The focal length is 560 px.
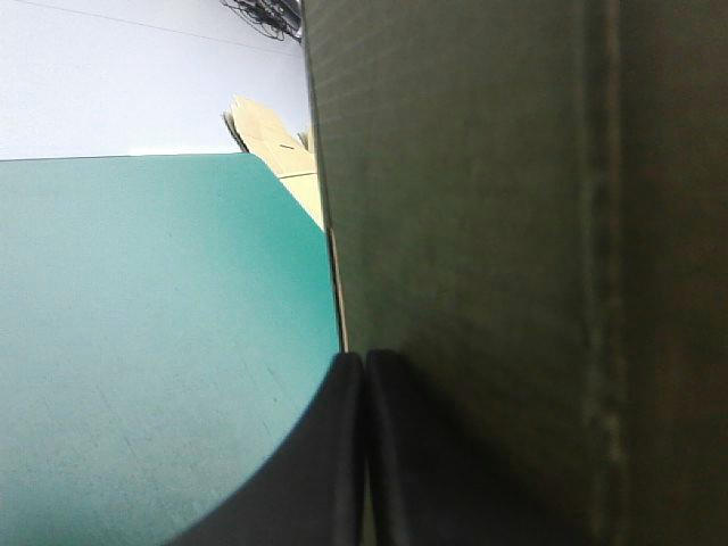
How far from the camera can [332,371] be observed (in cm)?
10.5

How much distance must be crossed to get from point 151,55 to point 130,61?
0.486 ft

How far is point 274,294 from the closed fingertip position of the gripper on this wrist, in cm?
59.1

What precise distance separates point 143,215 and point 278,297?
184mm

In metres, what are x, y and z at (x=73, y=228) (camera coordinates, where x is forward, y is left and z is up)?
(0.577, 0.291, 0.017)

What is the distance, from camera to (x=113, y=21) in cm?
214.7

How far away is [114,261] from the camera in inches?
22.89

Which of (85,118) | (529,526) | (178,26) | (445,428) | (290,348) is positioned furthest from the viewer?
(178,26)

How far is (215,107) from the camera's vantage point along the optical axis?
219.9cm

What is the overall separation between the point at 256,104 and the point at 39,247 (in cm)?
95.9

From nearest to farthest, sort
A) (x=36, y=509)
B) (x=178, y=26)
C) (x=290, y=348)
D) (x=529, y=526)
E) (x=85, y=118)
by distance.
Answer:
(x=529, y=526) < (x=36, y=509) < (x=290, y=348) < (x=85, y=118) < (x=178, y=26)

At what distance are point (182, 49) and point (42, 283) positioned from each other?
207.1cm

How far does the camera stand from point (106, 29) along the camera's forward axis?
2.08 metres

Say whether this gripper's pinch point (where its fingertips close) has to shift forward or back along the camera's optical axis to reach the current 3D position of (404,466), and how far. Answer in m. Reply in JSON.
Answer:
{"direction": "back", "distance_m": 0.045}

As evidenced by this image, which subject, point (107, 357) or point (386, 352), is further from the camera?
point (107, 357)

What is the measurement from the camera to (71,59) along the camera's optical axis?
5.995 feet

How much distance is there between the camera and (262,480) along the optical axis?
0.07 metres

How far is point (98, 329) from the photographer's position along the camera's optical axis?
0.52 m

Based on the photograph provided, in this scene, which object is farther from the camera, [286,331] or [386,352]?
[286,331]

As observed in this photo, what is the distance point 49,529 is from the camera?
400mm

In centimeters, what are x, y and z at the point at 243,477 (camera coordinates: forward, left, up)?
(50.7, 10.3, -20.8)

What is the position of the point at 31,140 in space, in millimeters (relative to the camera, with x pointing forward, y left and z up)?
(1486, 857, 274)

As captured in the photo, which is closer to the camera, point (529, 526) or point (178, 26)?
point (529, 526)

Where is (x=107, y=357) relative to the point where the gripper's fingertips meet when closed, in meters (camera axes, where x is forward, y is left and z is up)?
(0.386, 0.226, -0.069)

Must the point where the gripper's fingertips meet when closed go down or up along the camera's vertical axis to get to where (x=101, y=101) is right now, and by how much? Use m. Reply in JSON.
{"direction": "up", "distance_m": 0.482}

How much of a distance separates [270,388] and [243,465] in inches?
3.71

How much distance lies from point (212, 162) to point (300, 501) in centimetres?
78.5
